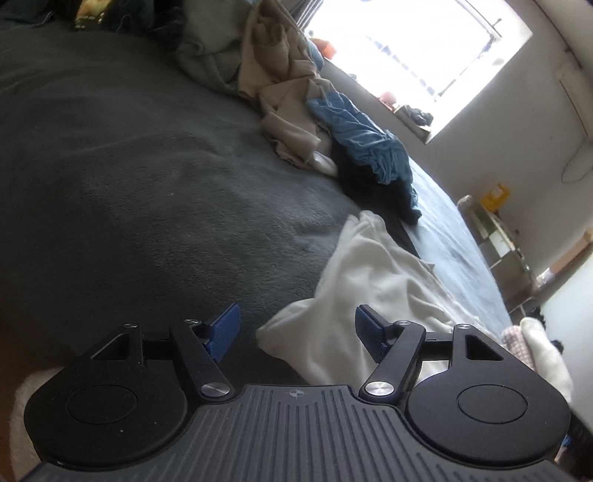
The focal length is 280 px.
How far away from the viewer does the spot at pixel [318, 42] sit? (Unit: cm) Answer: Around 187.2cm
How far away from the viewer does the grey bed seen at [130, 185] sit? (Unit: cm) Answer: Around 18.6cm
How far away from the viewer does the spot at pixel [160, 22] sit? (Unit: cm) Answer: Around 39.1cm
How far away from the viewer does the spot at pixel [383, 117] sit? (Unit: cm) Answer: Around 204.3cm
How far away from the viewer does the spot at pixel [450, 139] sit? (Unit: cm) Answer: Around 196.4cm
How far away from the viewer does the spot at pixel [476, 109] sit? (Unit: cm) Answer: Around 176.1cm
